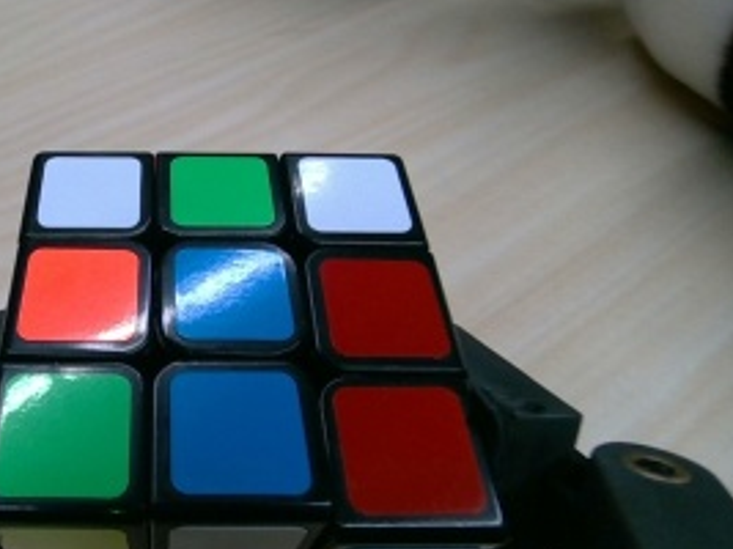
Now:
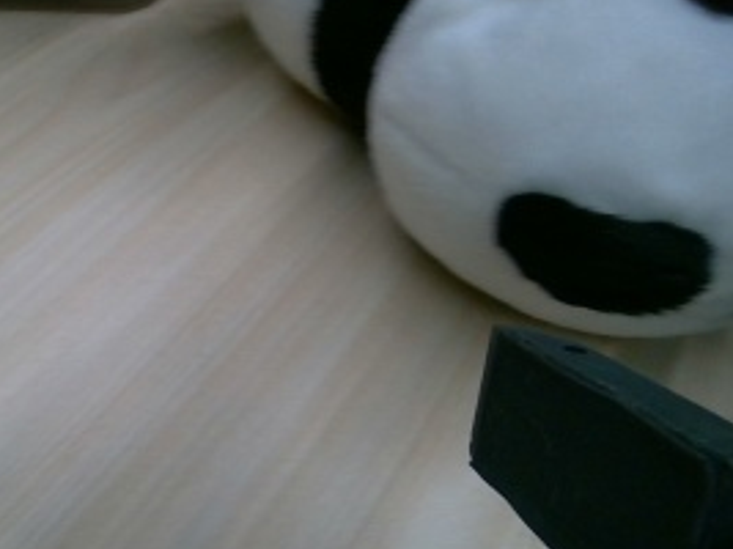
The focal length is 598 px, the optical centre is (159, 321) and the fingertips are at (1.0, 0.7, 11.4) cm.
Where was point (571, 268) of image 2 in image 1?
out of view
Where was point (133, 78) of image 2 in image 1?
[476, 45]
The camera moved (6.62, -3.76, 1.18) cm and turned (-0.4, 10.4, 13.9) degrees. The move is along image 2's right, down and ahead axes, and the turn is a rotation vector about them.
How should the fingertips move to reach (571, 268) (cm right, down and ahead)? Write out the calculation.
Same point in image 1: out of view, so can't triangulate
Estimated depth ≈ 14.2 cm
Right of the camera = (x − centre x) × depth / focal length = (571 − 159) × 14.2 / 598 = 9.8 cm
Down from the camera = (y − centre y) × depth / focal length = (268 − 321) × 14.2 / 598 = -1.3 cm
From the fingertips = (right, down, depth) − fingertips = (9.8, -1.3, 14.2) − (1.0, 0.7, 11.4) = (8.8, -2.0, 2.8) cm
Would the fingertips close on that exact spot? no
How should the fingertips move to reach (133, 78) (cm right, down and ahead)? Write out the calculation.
Same point in image 1: (476, 45)
Lens distortion: small
With the camera's turn undone = (476, 45) rotated by (0.4, -10.4, -13.9) degrees = (281, 6)
Disparity in x = 281 − 133 = 148 px
Pixels from centre = 281 − 159 = 122 px
Depth = (focal length × move right − pixels from centre × move ahead) / disparity = (598 × 6.62 − 122 × 1.18) / 148 = (3958.76 − 143.96) / 148 = 3814.8 / 148 = 25.8 cm
Right of the camera = (x − centre x) × depth / focal length = (133 − 159) × 25.8 / 598 = -1.1 cm
Down from the camera = (y − centre y) × depth / focal length = (78 − 321) × 25.8 / 598 = -10.5 cm
From the fingertips = (right, down, depth) − fingertips = (-1.1, -10.5, 25.8) − (1.0, 0.7, 11.4) = (-2.1, -11.2, 14.4) cm
Would the fingertips close on that exact spot? no
